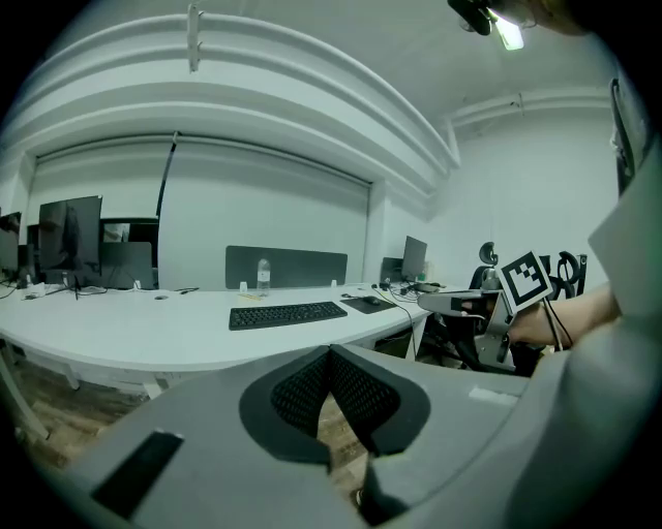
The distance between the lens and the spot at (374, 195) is 59.4 inches.
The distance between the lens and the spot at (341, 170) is 53.0 inches.
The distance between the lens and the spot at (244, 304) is 25.2 inches.
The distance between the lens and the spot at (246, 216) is 39.7 inches.
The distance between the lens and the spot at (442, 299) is 7.1 inches.
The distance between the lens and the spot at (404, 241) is 65.8 inches.
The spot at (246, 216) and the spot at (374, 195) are 48.4 inches apart.
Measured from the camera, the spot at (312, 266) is 40.3 inches away.
